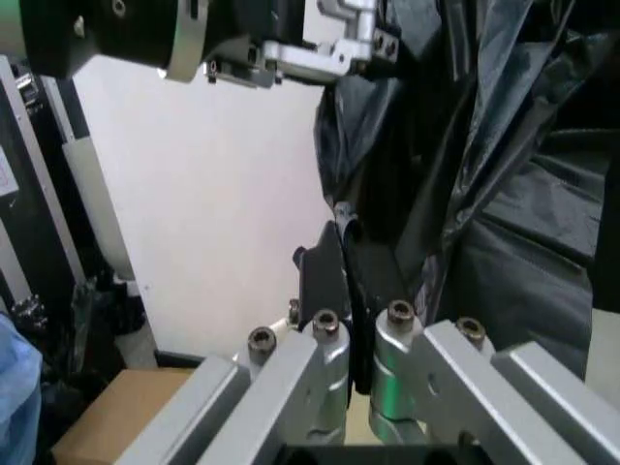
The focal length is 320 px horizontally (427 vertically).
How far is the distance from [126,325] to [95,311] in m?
0.159

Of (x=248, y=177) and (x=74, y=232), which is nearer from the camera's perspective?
(x=248, y=177)

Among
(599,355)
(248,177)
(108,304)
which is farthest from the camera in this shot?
(108,304)

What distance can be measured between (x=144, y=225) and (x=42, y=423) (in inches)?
14.00

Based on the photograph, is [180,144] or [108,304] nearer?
[180,144]

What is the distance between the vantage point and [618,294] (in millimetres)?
336

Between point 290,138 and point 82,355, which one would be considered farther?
point 82,355

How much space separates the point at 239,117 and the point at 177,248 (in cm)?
27.9

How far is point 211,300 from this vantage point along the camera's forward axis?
67.7cm

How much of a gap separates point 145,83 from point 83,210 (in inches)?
29.44

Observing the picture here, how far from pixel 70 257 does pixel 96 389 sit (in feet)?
1.532

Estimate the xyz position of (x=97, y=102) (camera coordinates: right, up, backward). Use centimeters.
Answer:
(-41.9, 19.9, -63.5)

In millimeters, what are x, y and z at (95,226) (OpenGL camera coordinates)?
(-726, 20, -1092)

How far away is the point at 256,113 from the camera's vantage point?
19.64 inches

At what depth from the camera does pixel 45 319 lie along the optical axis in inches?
37.44

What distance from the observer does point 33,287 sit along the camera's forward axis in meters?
0.953

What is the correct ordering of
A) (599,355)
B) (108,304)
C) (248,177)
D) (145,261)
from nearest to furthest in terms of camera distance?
(599,355)
(248,177)
(145,261)
(108,304)

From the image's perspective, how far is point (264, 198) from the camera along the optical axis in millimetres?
542

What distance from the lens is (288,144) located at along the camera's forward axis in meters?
0.494

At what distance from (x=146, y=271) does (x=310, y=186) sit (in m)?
0.461

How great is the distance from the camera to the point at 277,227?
55.0 cm

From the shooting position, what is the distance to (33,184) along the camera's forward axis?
0.947m

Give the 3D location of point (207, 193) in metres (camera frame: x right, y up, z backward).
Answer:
(-0.182, 0.057, -0.591)
